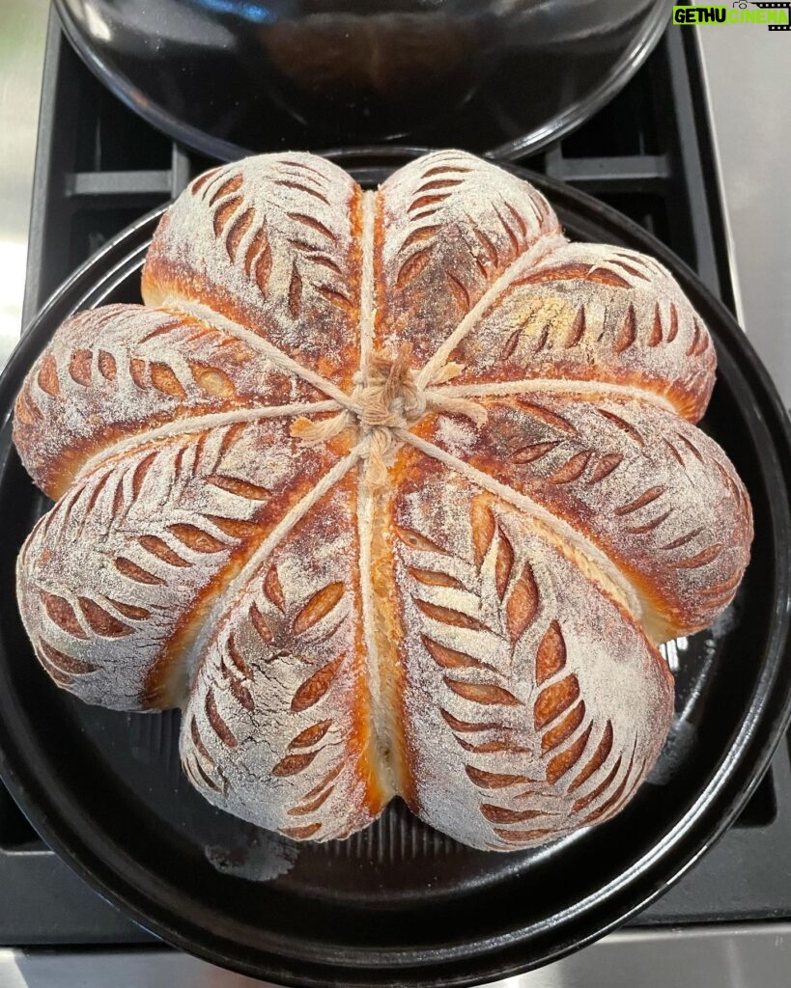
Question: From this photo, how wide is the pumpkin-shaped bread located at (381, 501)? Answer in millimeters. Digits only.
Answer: 235

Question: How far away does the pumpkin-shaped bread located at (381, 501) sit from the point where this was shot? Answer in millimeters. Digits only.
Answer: 347

